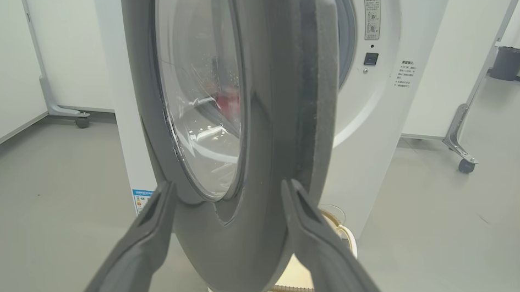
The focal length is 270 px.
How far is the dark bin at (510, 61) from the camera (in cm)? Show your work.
True size ≈ 30.4 cm
Opposite edges: (504, 79), (515, 48)
Size in the image = √((515 − 504)² + (79 − 48)²) = 33 px
Depth = focal length × true size / size in the image = 270 × 30.4 / 33 = 248.7 cm
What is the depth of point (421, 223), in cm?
74.3
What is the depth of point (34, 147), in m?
1.000
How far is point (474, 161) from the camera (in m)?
0.971
